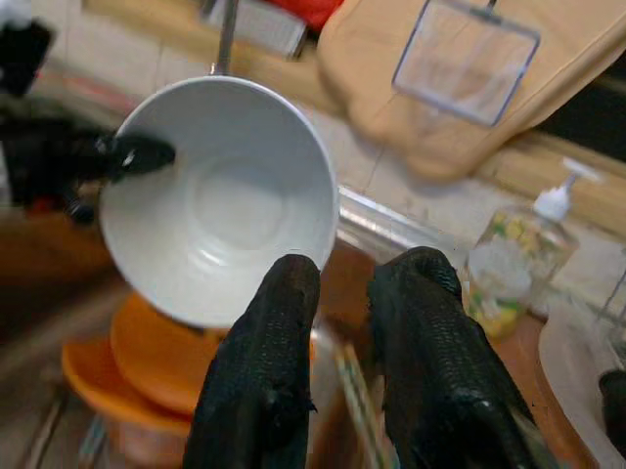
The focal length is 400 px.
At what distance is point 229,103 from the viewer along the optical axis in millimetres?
277

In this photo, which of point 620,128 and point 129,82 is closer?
point 620,128

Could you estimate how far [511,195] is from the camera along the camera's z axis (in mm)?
488

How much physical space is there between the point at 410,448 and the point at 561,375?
0.372 m

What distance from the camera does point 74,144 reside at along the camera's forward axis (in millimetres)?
241

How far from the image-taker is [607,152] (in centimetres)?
49.0

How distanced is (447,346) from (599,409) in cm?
36.0

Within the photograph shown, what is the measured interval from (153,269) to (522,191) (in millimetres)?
432

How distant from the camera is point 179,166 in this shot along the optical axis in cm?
31.0

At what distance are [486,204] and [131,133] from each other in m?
0.416

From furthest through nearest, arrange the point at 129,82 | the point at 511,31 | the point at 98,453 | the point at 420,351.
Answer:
the point at 129,82 > the point at 511,31 > the point at 98,453 > the point at 420,351

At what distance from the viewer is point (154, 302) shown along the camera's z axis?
0.928 feet

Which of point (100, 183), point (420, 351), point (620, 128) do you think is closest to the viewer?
point (420, 351)

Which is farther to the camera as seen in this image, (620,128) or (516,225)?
(620,128)

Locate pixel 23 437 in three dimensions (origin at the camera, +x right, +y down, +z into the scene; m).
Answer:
(-0.246, 0.176, 0.336)

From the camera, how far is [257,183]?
12.26 inches

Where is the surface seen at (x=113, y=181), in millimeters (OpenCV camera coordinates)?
(-137, -35, 270)

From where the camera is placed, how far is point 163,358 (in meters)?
0.396

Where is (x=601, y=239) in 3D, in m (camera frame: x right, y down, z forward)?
(0.345, 0.010, 0.465)

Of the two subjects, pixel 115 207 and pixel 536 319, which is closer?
pixel 115 207

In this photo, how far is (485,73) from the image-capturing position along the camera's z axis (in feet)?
1.390

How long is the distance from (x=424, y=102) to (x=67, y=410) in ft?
1.577

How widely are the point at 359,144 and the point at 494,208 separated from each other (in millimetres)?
193
